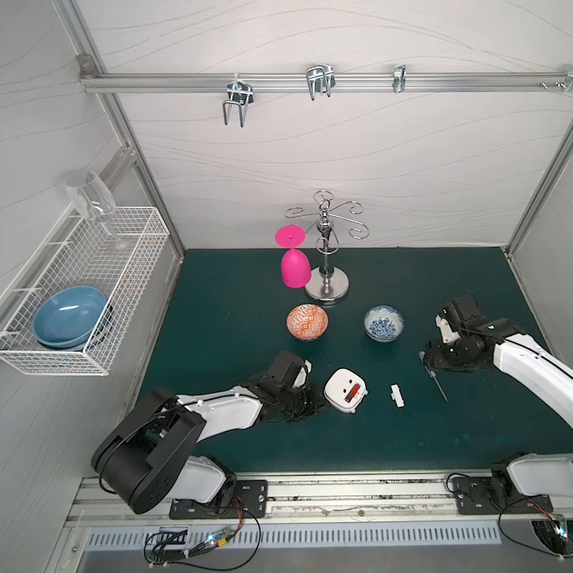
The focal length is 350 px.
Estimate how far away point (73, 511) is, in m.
0.738
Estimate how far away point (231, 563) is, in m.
0.678
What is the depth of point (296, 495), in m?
0.761
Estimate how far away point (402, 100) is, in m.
0.881
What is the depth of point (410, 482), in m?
0.784
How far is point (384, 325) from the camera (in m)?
1.024
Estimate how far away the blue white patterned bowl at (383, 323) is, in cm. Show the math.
Edges: (383, 304), (383, 342)
True size ≈ 10.7 cm
Apparent size = 342 - 304 = 38 px
Distance from the camera = focal length * true size / apparent size = 350 * 10.7 / 38 = 98.6 cm
